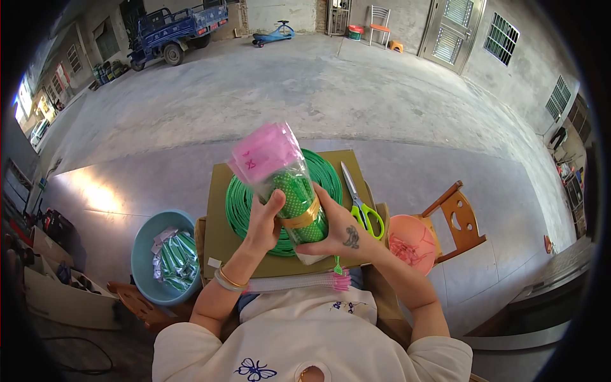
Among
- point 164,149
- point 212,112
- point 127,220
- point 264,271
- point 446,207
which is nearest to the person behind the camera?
point 264,271

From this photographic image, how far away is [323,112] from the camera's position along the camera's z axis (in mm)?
1519

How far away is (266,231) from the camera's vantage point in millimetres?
260

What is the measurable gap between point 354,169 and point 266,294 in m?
0.415

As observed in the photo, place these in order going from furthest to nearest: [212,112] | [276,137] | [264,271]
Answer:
1. [212,112]
2. [264,271]
3. [276,137]

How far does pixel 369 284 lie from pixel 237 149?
18.42 inches

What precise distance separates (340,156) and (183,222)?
0.642 metres

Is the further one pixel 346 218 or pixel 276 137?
pixel 346 218

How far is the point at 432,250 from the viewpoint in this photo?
57.0 cm

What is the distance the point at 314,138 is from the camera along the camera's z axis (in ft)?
4.358

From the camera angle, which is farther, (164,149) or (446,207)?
(164,149)

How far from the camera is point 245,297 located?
16.27 inches

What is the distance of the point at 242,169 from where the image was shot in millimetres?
221

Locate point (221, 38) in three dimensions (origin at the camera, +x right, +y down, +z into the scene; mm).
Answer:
(-1514, -2947, 2643)

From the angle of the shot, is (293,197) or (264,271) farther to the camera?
(264,271)

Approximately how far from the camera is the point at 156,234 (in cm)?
61.5

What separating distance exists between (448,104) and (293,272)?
2.659 meters

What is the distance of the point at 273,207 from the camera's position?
0.777 feet

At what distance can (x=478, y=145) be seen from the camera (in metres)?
1.413

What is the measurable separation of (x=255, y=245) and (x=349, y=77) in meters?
2.174

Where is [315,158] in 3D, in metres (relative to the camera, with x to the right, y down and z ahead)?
(0.040, -0.090, 0.512)

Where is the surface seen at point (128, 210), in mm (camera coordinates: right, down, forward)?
(-1259, 135, 1005)

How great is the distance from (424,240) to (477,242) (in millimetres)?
220
